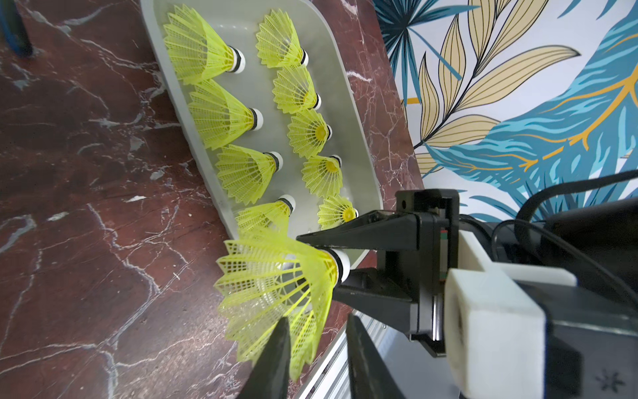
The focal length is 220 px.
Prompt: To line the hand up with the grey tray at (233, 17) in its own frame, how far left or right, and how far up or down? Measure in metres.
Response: Left 0.106 metres, then up 0.152 metres

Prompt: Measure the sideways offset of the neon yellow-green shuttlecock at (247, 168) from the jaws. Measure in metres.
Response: Left 0.081 metres

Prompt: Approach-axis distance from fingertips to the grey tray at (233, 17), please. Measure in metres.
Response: 0.285 metres

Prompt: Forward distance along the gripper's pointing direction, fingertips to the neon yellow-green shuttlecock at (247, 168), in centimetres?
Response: 17.9 centimetres

